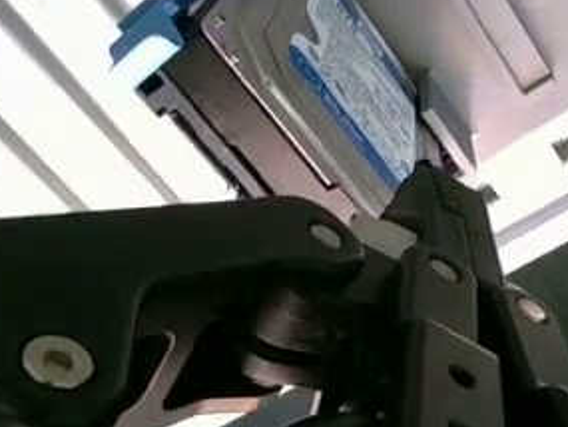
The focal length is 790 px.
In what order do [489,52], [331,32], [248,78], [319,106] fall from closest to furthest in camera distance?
[248,78], [319,106], [331,32], [489,52]

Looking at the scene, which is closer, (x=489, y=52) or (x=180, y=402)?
(x=180, y=402)

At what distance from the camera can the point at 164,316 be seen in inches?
3.72

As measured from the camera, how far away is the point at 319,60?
22.2 centimetres

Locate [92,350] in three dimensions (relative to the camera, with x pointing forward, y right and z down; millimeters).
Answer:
(78, -18, 13)

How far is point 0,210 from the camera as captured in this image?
0.38m

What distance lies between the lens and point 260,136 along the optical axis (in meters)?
0.18

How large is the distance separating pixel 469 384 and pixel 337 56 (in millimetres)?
161

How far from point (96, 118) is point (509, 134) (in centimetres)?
17.6

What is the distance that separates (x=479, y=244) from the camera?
0.448 ft

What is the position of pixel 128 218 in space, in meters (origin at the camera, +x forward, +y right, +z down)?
(0.099, -0.019, 0.001)

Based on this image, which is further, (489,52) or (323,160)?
(489,52)

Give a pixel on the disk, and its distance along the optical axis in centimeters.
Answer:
[323, 62], 22.2 centimeters

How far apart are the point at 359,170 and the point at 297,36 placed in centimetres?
4.2

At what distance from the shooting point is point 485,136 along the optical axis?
32.7 cm

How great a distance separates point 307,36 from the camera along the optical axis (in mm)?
223

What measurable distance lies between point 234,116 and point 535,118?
0.18 m

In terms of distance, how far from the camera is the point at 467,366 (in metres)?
0.09
